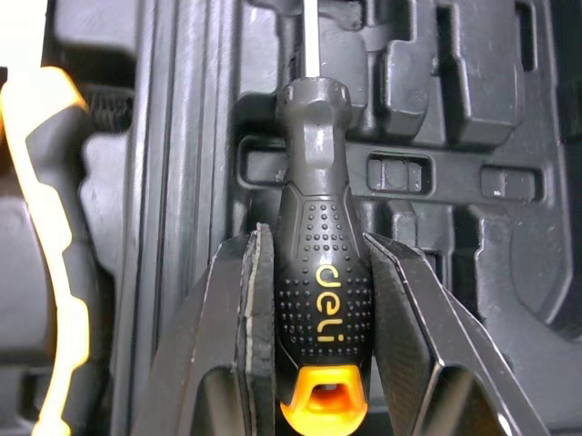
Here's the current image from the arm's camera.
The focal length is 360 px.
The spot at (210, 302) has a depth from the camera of 6.2 cm.
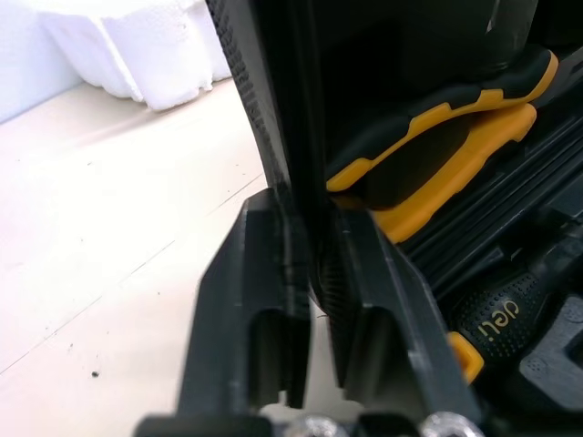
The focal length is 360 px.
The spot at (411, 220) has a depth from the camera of 9.8 cm.
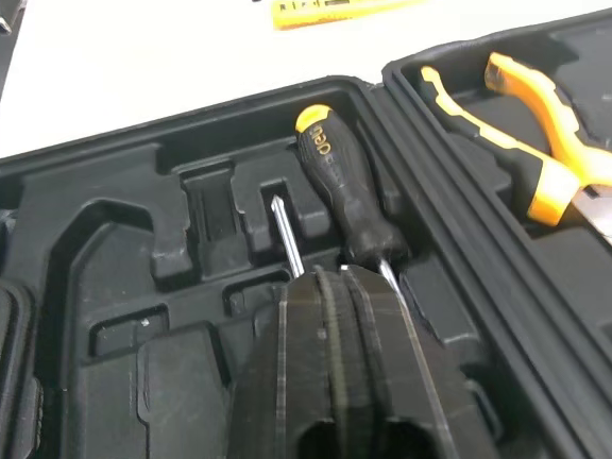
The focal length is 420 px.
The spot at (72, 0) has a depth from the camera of 33.9 cm.
